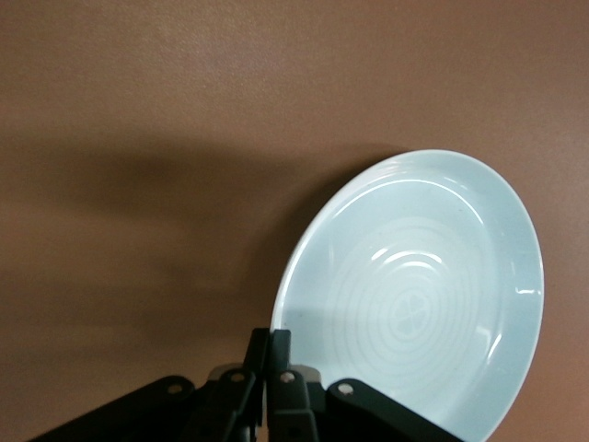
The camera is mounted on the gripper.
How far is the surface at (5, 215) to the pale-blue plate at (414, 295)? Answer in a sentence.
The segment joining the surface at (5, 215) and the pale-blue plate at (414, 295) has a length of 20 cm.
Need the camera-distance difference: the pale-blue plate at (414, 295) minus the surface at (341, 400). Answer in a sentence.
Seen from the camera, the pale-blue plate at (414, 295) lies further off than the surface at (341, 400) by about 9 cm.
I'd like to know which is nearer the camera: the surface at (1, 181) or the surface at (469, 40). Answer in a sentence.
The nearer to the camera, of the surface at (1, 181) and the surface at (469, 40), is the surface at (1, 181).
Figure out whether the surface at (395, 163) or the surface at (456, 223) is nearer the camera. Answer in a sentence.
Of the surface at (456, 223) and the surface at (395, 163), the lower depth value goes to the surface at (395, 163).
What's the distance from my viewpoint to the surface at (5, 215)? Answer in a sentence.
In this image, the depth of the surface at (5, 215) is roughly 16 cm.
